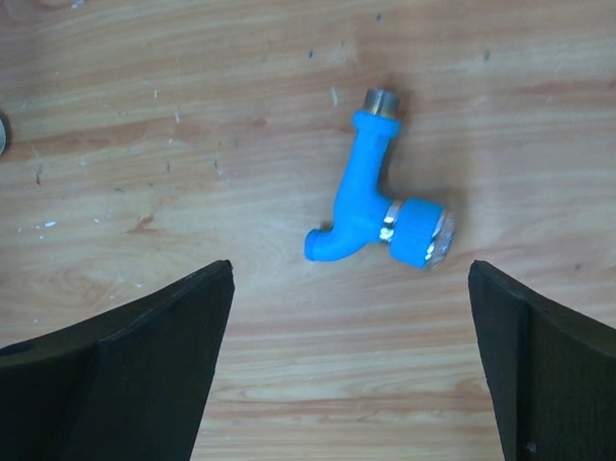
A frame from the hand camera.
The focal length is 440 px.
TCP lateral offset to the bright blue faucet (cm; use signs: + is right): 2.9
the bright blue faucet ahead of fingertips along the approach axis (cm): 6.8
